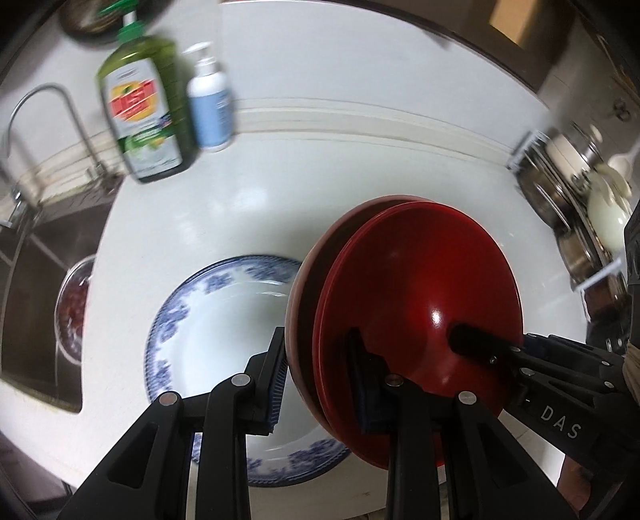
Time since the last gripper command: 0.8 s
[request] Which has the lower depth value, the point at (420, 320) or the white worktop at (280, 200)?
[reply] point at (420, 320)
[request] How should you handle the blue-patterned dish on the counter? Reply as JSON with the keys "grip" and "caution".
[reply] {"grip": "hold it gently by the rim", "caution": "it may be breakable, so avoid knocking or dropping it"}
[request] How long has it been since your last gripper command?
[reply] It has been 0.8 s since my last gripper command.
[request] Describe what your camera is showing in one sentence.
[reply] Black gripper jaws are at a red bowl and a pinkish one above a blue-and-white plate on a white kitchen counter, with a sink and pump bottles to the left and a dish rack to the right.
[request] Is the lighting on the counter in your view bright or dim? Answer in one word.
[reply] Bright
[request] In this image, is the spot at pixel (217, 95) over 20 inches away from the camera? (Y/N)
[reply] N.
